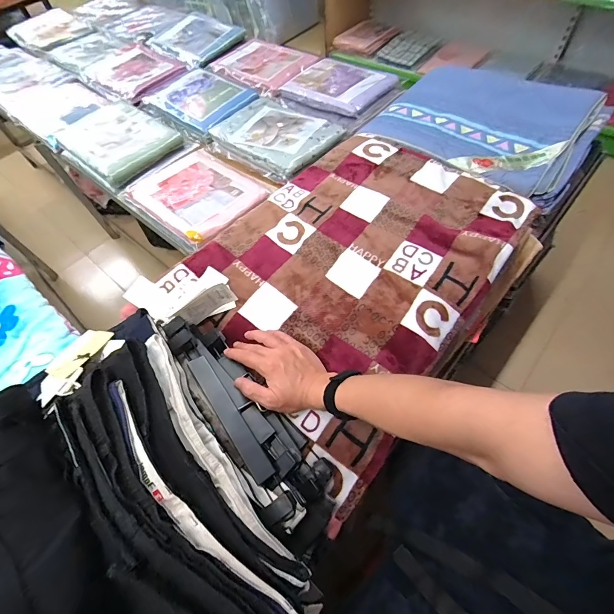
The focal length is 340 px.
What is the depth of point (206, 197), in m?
0.967
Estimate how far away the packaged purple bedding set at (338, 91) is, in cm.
123.1
